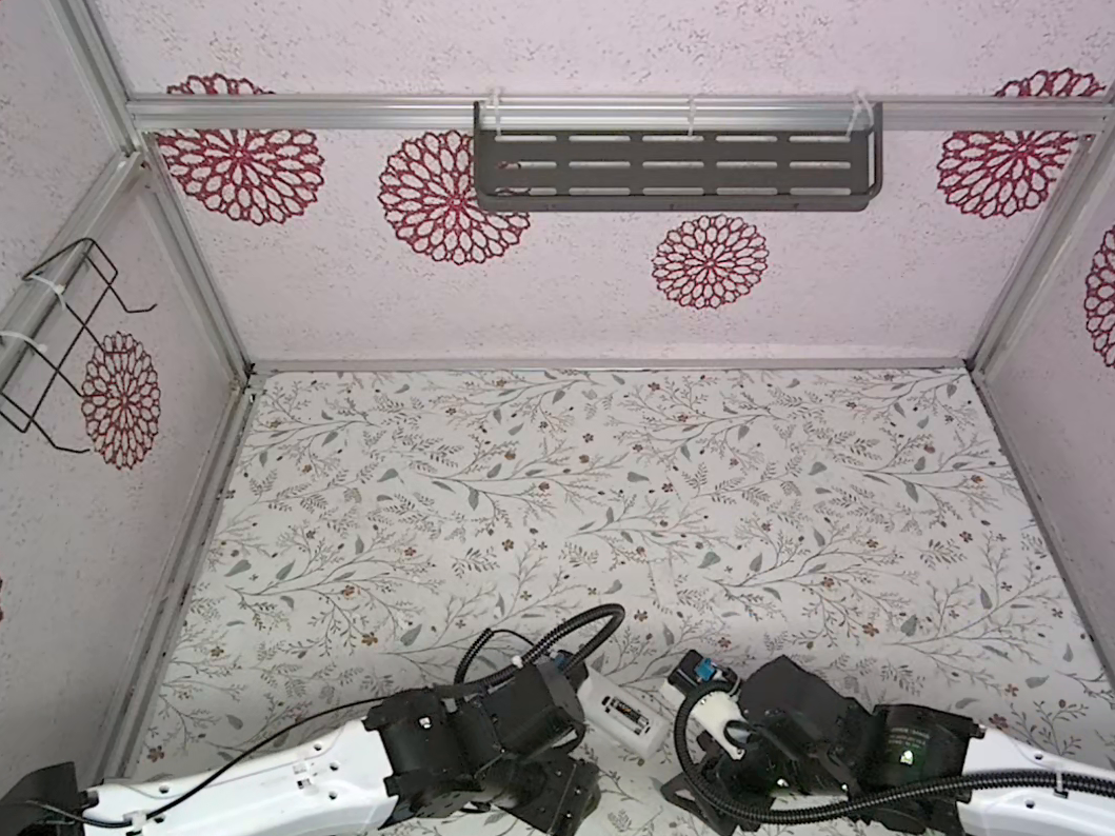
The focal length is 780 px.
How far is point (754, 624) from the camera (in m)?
0.96
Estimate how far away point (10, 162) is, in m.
0.78
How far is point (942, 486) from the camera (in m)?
1.10
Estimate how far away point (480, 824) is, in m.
0.81
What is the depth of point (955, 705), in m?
0.89
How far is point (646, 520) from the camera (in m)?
1.06
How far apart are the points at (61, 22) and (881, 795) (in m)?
1.08
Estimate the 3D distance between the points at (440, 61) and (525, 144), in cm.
13.3
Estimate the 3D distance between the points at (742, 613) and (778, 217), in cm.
54.3
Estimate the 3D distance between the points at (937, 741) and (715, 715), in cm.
18.9
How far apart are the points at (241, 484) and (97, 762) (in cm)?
37.3
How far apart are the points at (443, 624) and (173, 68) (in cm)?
72.9
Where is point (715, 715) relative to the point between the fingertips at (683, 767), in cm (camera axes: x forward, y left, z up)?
-7.9, -1.7, 7.9
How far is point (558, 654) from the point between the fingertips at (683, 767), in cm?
18.2
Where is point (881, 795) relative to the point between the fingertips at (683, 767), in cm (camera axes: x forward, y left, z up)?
-20.6, -11.5, 6.5
